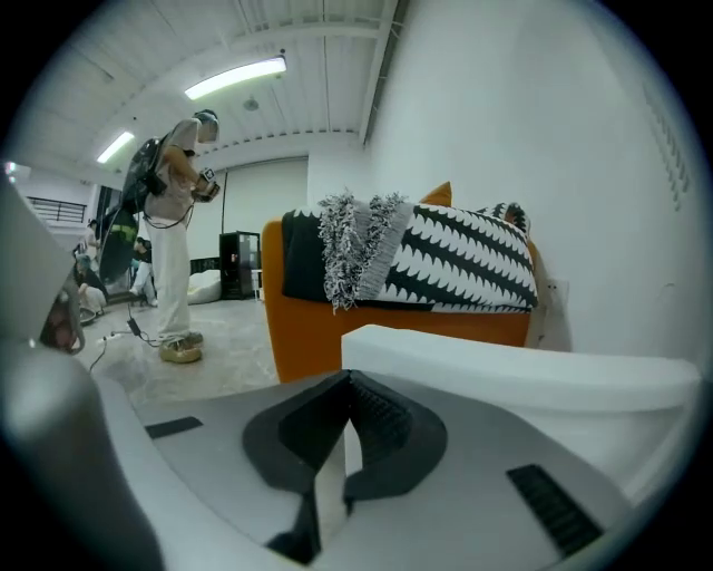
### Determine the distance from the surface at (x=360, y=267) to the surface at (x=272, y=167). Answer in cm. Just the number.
350

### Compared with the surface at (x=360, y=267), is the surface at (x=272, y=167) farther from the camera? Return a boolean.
True

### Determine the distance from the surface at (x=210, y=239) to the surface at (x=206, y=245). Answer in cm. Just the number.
15

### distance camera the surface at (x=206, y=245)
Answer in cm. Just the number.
255

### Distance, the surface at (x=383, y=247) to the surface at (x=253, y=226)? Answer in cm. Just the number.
315

